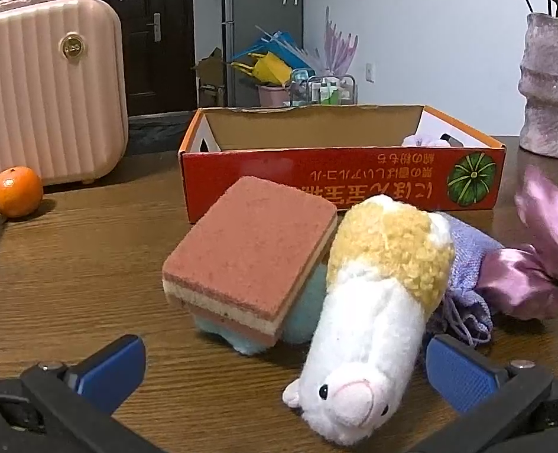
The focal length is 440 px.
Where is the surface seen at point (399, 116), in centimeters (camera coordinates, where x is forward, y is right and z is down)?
(61.8, 17.7, -16.2)

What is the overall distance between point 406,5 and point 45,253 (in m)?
1.609

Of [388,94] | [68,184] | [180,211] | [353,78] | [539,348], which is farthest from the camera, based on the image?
[353,78]

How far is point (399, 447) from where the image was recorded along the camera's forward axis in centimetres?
19.1

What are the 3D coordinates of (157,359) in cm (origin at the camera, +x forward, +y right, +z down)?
(25.3, -7.4, 8.1)

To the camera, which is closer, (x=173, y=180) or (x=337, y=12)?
(x=173, y=180)

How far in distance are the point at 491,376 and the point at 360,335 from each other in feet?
0.277

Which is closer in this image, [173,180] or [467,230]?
[467,230]

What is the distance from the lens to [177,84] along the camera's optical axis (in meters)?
4.630

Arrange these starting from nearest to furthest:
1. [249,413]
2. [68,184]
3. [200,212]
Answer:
[249,413] → [200,212] → [68,184]

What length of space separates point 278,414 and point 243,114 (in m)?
0.463

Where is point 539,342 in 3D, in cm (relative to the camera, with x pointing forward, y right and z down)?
(25.1, 17.4, 7.7)

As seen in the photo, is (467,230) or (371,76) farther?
(371,76)

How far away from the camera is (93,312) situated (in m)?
0.294

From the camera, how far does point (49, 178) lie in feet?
1.644

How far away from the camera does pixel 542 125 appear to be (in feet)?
2.083

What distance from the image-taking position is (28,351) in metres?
0.252

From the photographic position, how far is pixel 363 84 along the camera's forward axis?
2039mm

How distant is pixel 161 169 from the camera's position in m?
0.581

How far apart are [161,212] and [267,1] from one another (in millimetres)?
2840

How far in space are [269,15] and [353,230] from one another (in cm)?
305.7

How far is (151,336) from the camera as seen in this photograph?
0.893ft

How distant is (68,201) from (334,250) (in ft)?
1.287
